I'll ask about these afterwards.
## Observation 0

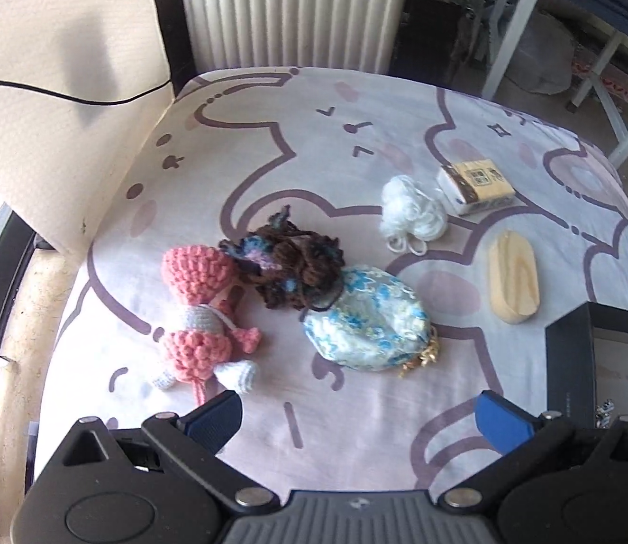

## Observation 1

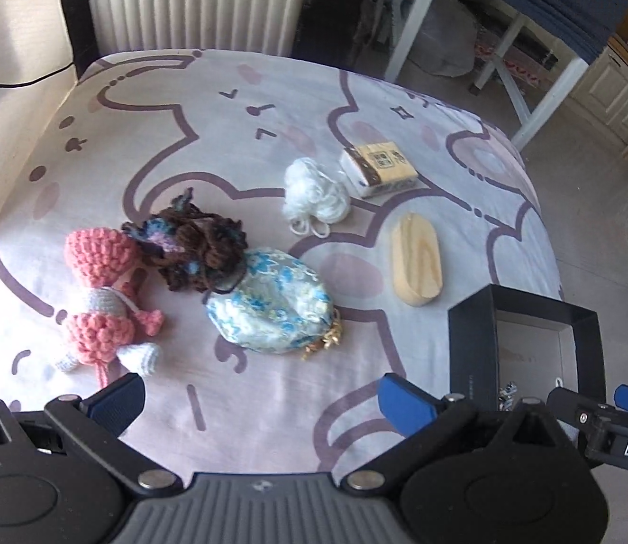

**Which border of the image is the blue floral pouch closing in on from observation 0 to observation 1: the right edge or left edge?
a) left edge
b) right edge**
a

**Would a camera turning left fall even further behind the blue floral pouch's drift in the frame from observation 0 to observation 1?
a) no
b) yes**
a

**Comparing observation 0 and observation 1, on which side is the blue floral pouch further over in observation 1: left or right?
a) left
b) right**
a

